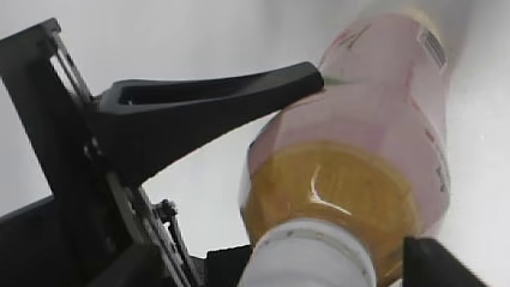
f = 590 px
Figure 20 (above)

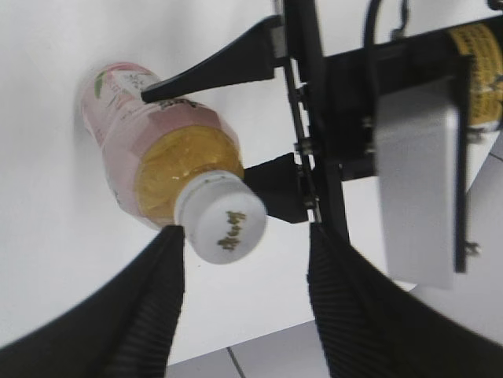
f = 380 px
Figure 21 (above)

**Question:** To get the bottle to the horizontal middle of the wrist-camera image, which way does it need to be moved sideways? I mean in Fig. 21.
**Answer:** right

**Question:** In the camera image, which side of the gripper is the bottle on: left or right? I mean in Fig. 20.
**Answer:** right

